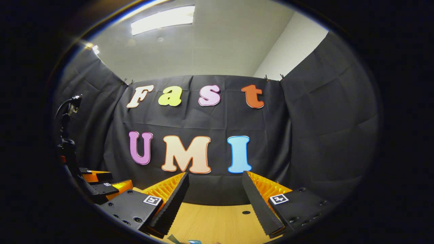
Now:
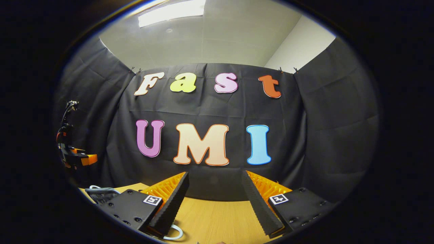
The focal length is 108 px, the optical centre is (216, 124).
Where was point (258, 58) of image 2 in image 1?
[247, 66]
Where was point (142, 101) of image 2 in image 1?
[133, 113]
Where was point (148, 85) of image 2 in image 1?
[139, 98]
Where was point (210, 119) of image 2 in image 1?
[194, 131]
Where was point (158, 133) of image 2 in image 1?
[147, 144]
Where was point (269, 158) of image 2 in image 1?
[249, 167]
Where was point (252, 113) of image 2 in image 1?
[233, 125]
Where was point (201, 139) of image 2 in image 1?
[185, 149]
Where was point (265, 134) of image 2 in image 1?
[245, 145]
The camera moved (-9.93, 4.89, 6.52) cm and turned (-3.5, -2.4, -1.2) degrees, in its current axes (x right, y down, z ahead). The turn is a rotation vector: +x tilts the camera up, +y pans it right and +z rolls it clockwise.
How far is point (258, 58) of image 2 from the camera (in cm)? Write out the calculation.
In image 1: (247, 66)
Lens distortion: too large to triangulate
Estimated depth ≈ 194.7 cm
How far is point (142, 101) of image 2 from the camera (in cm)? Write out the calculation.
In image 1: (133, 113)
Lens distortion: too large to triangulate
Estimated depth ≈ 79.3 cm
